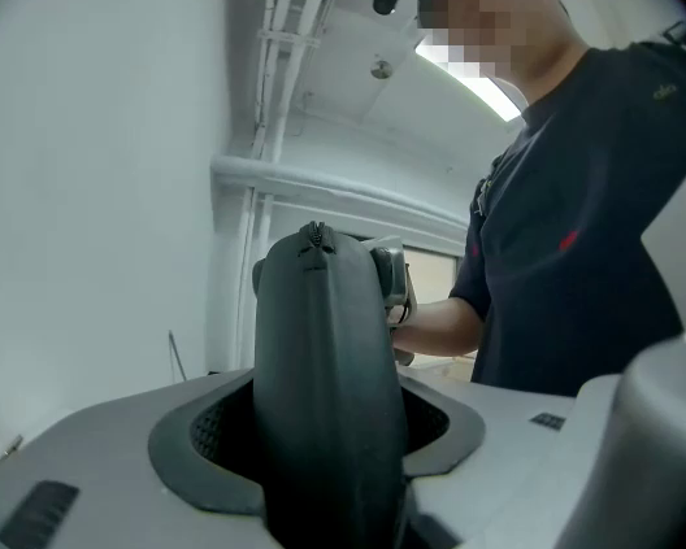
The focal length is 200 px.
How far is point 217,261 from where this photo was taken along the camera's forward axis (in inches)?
69.03

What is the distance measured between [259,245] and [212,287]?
0.663 metres

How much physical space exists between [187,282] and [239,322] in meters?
0.652

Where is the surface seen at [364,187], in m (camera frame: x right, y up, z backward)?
(0.221, 0.851, -1.829)

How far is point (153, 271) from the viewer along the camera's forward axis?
720 millimetres

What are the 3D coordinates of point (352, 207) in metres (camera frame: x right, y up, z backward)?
(0.118, 0.759, -2.139)

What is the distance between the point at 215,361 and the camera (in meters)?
1.727

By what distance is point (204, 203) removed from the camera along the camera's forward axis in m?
1.338

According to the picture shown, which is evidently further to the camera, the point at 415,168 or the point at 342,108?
the point at 415,168

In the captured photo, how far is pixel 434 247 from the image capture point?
299.7 cm

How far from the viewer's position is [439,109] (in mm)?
1992

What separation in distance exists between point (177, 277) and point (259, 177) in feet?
3.563

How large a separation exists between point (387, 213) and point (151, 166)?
7.179 feet

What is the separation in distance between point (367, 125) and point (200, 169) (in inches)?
90.78

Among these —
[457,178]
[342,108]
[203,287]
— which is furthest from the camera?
[457,178]

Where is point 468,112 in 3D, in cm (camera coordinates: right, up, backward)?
(170.6, 209.4, -192.6)

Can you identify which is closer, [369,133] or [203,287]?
[203,287]

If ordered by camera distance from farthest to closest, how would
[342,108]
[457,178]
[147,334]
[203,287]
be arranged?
[457,178], [342,108], [203,287], [147,334]

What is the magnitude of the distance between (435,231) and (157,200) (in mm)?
3006

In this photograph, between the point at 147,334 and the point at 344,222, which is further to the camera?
the point at 344,222

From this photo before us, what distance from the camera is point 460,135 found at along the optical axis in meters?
2.358

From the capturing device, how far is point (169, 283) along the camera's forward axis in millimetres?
898

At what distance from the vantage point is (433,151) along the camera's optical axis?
2.809 m
